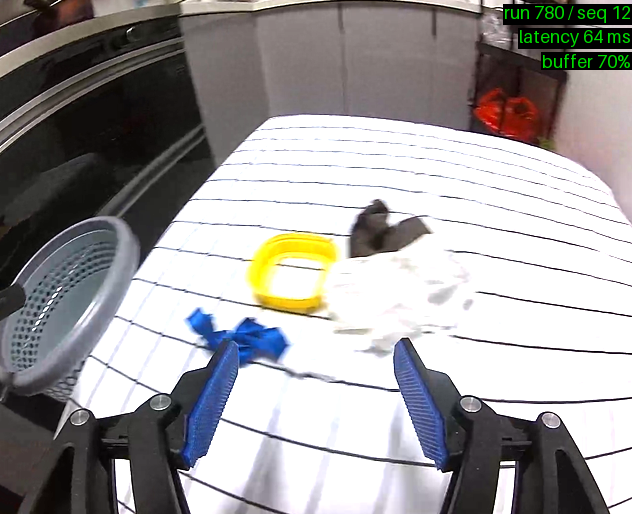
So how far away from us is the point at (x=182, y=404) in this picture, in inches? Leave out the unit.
2.8
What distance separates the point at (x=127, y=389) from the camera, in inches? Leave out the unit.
7.1
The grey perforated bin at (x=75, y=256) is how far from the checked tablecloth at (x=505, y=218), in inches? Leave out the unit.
24.0
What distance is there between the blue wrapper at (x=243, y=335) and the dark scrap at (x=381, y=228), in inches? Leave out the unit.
5.2
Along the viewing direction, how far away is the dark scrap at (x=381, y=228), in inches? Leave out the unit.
9.0
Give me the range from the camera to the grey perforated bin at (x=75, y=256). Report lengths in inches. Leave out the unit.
13.9
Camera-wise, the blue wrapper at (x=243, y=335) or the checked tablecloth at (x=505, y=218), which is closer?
blue wrapper
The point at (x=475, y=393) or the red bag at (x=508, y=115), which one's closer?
point at (x=475, y=393)
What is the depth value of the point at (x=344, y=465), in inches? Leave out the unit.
5.6
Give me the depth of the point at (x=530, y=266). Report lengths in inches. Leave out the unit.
9.3
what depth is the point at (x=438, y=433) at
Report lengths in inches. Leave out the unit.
2.5
